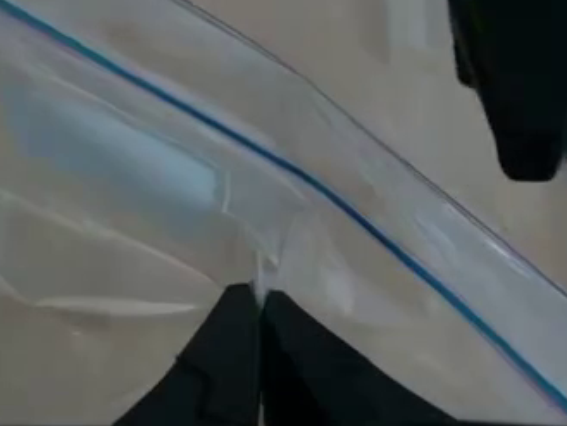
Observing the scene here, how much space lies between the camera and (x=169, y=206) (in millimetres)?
239

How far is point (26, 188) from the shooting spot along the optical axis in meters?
0.198

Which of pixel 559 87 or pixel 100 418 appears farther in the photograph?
pixel 100 418

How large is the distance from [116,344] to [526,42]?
0.165 m

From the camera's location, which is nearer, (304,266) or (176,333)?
(176,333)

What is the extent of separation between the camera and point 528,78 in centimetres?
13.5

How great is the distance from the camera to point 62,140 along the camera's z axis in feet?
0.695

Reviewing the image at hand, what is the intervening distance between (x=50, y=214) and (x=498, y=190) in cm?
32.9

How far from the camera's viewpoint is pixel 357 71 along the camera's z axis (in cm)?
34.9

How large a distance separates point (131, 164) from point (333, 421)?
189 millimetres

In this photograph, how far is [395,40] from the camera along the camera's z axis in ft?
1.261

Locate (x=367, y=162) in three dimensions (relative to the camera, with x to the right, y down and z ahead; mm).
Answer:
(47, -29, 335)

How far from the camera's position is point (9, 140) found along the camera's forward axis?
0.197m

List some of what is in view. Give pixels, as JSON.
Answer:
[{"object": "raised clear zip bag", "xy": [211, 204]}]

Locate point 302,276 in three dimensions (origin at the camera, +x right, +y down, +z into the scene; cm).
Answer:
(0.8, 3.2, 28.1)

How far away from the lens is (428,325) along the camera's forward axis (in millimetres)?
338

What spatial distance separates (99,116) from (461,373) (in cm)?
25.7

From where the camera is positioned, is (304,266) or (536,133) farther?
(304,266)
